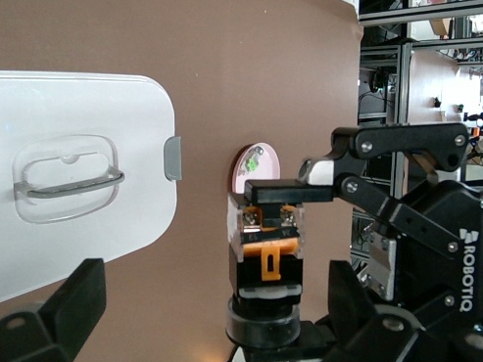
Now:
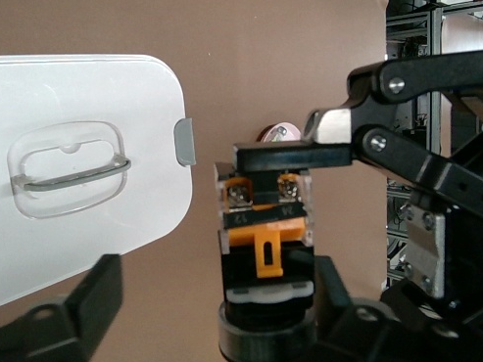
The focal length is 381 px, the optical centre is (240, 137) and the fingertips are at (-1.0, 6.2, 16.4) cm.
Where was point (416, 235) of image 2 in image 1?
[376, 253]
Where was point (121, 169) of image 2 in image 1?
[116, 181]
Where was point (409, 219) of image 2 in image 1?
[371, 242]
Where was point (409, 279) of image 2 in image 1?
[369, 287]
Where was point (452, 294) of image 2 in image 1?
[399, 297]
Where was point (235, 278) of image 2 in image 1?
[246, 280]
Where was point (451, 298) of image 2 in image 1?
[398, 301]
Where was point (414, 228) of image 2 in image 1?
[374, 248]
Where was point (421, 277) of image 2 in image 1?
[378, 285]
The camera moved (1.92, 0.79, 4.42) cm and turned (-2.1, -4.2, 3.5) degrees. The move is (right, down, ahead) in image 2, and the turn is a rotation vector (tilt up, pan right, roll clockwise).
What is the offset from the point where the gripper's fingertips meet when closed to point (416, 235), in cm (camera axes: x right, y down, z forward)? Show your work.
Match in image 1: (376, 253)
Lens distortion: small
Corrected for the turn = (376, 253) rotated by (2.1, 4.2, -3.5) degrees = (413, 232)
Parallax in x = 413 − 416 = -3 px, too small to triangulate
Depth by eye ≈ 15.0 cm
Right of the camera = (x − centre x) × depth / focal length = (416 − 240) × 15.0 / 381 = 6.9 cm
Down from the camera = (y − centre y) × depth / focal length = (235 − 137) × 15.0 / 381 = 3.9 cm
Offset = (right, down, depth) − fingertips = (6.9, 3.9, 15.0) − (-1.0, 6.2, 16.4) = (7.9, -2.3, -1.4) cm
Is that point where the fingertips would close? no
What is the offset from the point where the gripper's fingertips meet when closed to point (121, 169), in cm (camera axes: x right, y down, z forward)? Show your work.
Match in image 1: (116, 181)
Lens distortion: small
Corrected for the turn = (116, 181) rotated by (2.1, 4.2, -3.5) degrees = (149, 173)
Parallax in x = 149 − 121 = 28 px
Pixels from centre = 149 − 240 = -91 px
Depth = (focal length × move right − pixels from centre × move ahead) / parallax = (381 × 1.92 − (-91) × 4.42) / 28 = (731.52 − (-402.22)) / 28 = 1133.74 / 28 = 40.5 cm
Right of the camera = (x − centre x) × depth / focal length = (121 − 240) × 40.5 / 381 = -12.6 cm
Down from the camera = (y − centre y) × depth / focal length = (169 − 137) × 40.5 / 381 = 3.4 cm
Offset = (right, down, depth) − fingertips = (-12.6, 3.4, 40.5) − (-1.0, 6.2, 16.4) = (-11.6, -2.8, 24.1) cm
Is that point where the fingertips would close? no
